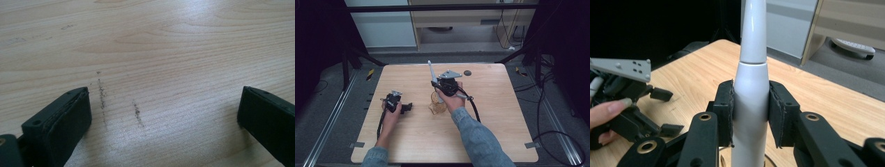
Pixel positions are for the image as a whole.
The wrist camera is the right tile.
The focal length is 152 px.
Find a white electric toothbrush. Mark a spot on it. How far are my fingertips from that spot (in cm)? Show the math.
Where the fingertips would meet: at (749, 91), depth ≈ 11.2 cm
White electric toothbrush: at (750, 94), depth ≈ 8.7 cm
Ahead = object depth - fingertip depth = 8.7 - 11.2 = -2.5 cm
Right of the fingertips ≈ -0.1 cm
Down from the fingertips ≈ 0.0 cm
Distance = sqrt(ahead^2 + right^2 + down^2) = sqrt((-2.5)^2 + (-0.1)^2 + 0.0^2) = 2.5 cm
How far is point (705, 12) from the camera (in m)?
1.587
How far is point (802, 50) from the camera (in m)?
1.346
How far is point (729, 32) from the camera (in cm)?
143.3
